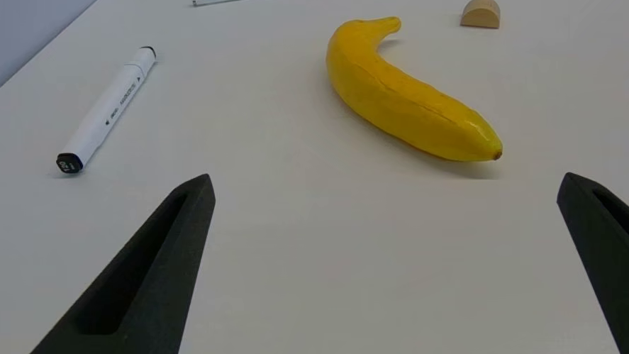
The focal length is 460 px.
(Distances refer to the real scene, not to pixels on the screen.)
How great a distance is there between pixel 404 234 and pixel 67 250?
177 millimetres

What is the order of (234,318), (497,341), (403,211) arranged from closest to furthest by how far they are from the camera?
(497,341) < (234,318) < (403,211)

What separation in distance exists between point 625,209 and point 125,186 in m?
0.264

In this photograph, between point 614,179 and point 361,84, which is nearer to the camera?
point 614,179

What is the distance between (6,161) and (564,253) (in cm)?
34.4

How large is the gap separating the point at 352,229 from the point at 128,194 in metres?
0.136

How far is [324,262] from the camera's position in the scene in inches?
8.83

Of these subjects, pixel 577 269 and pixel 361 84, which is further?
pixel 361 84

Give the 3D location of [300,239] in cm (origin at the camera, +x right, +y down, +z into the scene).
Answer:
(-0.7, 3.3, 23.8)

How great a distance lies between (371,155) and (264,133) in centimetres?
7.7

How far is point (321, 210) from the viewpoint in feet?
0.834

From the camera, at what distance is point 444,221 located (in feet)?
0.783

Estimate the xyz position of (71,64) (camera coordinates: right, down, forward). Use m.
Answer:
(-0.209, -0.096, 0.424)

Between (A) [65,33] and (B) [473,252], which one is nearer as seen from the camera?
(B) [473,252]

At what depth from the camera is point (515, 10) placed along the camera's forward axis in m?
0.455

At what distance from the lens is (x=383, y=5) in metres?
0.487

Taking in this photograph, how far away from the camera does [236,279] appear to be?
0.222 metres

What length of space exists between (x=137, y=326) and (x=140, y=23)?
1.547 ft

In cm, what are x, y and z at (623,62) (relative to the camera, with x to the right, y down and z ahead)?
(25.4, -9.5, 35.8)

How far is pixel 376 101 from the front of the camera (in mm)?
294

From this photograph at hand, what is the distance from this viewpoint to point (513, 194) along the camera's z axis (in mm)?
249

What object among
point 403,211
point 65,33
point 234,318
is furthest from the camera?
point 65,33

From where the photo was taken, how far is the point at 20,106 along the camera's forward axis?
1.225 feet
